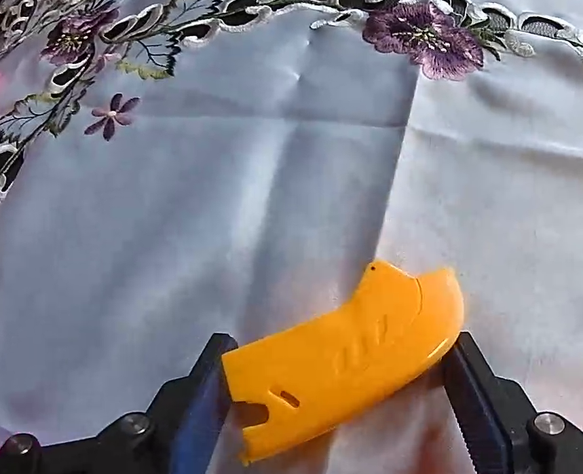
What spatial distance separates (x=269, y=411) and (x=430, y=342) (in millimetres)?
44

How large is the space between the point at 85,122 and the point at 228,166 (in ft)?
0.29

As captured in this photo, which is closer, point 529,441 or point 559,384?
point 529,441

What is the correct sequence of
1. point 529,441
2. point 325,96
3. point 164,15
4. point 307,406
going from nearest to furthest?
point 529,441 → point 307,406 → point 325,96 → point 164,15

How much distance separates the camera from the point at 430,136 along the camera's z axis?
5.85 inches

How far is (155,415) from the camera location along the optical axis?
8.4 centimetres

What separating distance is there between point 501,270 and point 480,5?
151 mm

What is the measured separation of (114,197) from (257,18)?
0.12 meters

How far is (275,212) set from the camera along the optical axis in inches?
5.74

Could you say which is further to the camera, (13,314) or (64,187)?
(64,187)

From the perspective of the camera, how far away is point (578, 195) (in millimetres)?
127

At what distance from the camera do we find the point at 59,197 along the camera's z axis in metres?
0.17

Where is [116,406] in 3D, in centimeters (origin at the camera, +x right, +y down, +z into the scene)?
(-6.0, 5.6, 12.3)

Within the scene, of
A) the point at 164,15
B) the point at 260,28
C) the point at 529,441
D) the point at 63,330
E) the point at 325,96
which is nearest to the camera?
the point at 529,441

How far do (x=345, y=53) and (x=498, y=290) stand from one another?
12.3cm

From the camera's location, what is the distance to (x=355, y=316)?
0.10 metres

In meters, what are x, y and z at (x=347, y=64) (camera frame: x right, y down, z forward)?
(0.024, -0.076, 0.173)

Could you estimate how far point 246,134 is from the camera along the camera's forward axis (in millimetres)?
164

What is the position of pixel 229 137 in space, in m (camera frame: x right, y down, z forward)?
(-0.025, -0.040, 0.165)

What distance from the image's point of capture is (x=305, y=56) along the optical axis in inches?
7.08

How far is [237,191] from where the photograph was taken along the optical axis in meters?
0.15

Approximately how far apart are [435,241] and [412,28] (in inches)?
4.47
